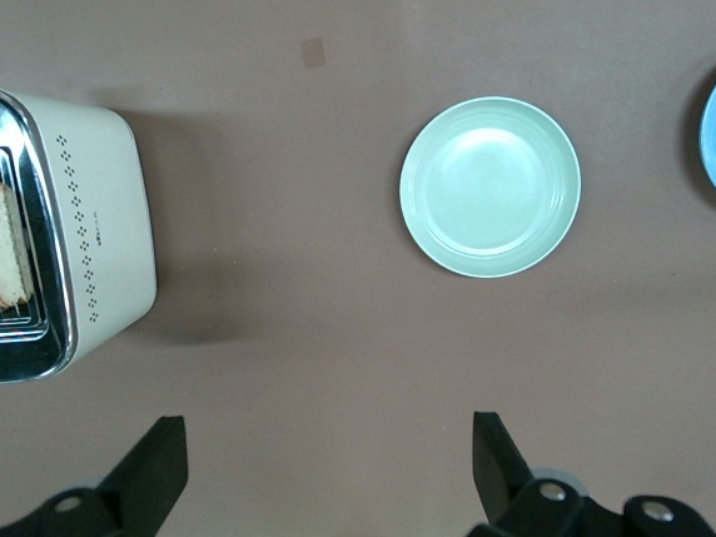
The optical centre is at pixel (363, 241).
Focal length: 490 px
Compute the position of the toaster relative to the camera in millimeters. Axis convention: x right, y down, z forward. (-255, -74, 413)
